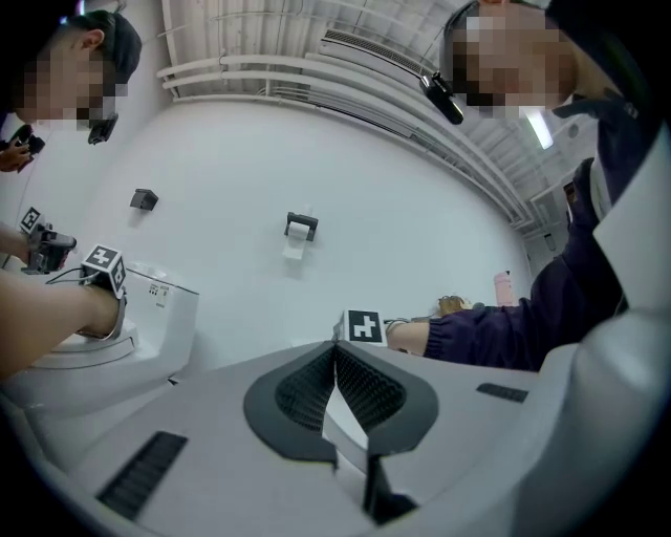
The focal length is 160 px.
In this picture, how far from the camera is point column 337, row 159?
The depth is 113.0 cm.

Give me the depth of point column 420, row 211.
Roughly 124.0 cm.

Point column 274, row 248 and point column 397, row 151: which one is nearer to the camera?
point column 274, row 248

